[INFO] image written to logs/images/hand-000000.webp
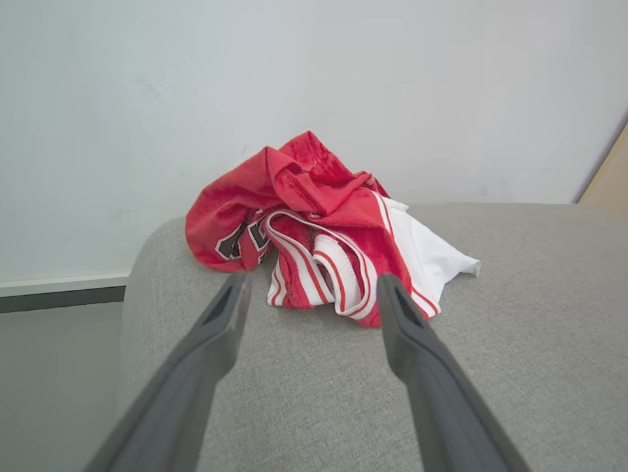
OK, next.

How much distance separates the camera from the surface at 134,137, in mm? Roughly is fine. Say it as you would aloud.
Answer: Five hundred thirty-nine millimetres
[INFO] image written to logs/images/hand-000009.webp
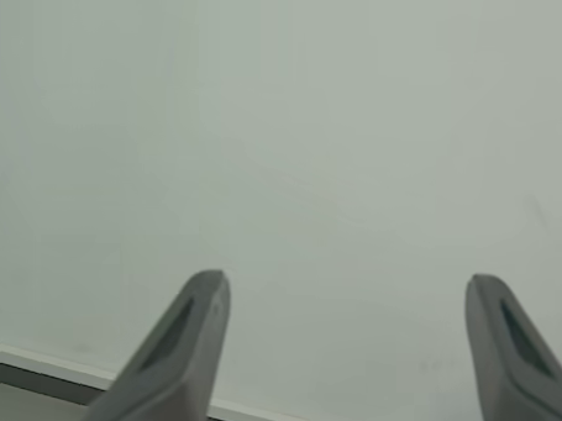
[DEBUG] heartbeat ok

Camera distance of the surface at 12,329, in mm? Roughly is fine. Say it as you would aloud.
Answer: Nine hundred six millimetres
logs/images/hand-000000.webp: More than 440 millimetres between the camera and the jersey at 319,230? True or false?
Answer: False
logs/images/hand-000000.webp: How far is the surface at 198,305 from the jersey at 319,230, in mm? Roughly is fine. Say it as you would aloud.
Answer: One hundred sixteen millimetres
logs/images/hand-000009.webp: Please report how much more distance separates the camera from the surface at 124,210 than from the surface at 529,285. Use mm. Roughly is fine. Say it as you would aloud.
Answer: One hundred thirty-one millimetres
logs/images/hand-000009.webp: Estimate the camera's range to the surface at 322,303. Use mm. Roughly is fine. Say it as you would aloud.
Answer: Seven hundred forty-two millimetres
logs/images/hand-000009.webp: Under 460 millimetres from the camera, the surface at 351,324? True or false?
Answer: False
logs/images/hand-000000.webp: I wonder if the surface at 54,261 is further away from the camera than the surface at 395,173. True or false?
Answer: False
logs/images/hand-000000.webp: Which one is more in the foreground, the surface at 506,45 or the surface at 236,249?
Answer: The surface at 236,249
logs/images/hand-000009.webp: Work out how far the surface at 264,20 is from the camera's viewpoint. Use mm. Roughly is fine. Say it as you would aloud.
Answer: Six hundred fifty-six millimetres
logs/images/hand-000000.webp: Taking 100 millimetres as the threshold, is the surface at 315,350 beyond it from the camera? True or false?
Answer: True
